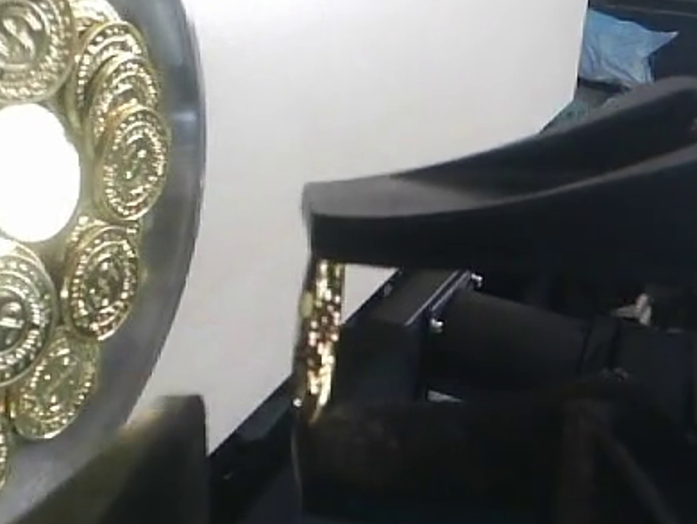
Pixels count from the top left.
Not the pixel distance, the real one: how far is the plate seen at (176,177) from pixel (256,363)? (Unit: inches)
4.8 inches
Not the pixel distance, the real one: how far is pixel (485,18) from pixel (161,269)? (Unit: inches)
13.4 inches
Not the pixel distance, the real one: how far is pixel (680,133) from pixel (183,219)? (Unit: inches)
6.8 inches
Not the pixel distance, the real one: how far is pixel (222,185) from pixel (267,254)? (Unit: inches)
1.9 inches
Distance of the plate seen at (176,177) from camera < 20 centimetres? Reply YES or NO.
NO
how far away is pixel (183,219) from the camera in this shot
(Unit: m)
0.282 metres
